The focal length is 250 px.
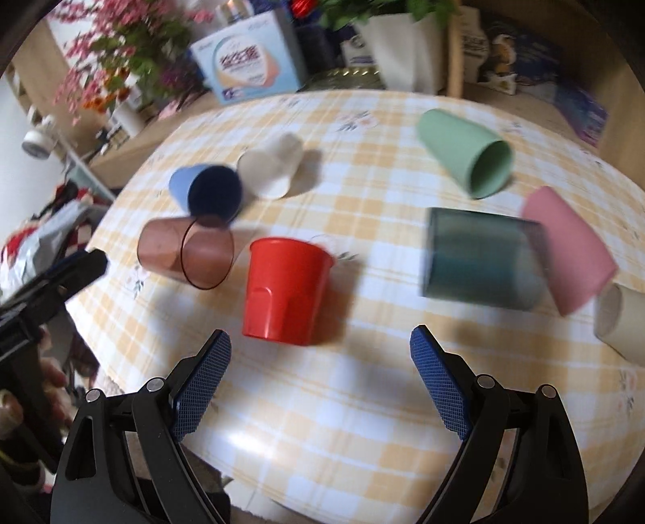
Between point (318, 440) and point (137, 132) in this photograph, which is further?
point (137, 132)

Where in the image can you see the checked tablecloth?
[363, 403]

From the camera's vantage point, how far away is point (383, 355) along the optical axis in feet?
0.558

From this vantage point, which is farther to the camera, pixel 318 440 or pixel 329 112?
pixel 329 112

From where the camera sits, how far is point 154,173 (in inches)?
16.39

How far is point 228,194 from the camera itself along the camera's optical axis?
26.4cm

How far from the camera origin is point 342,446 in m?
0.144

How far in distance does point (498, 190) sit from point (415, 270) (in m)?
0.150

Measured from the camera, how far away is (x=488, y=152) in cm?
20.4

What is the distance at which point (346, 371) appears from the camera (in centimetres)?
17.0

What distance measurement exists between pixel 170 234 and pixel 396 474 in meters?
0.261

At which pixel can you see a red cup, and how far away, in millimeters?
(284, 290), 154 millimeters

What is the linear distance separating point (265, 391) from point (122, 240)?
363 millimetres

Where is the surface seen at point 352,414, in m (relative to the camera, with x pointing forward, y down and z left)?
(0.154, 0.105, -0.024)

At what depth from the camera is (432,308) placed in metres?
0.178

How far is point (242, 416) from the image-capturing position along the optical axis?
0.167 m

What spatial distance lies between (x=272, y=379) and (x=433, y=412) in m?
0.124

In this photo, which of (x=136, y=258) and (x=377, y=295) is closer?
(x=377, y=295)

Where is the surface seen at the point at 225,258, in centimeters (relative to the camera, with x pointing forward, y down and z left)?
(23.7, -0.9, 9.3)
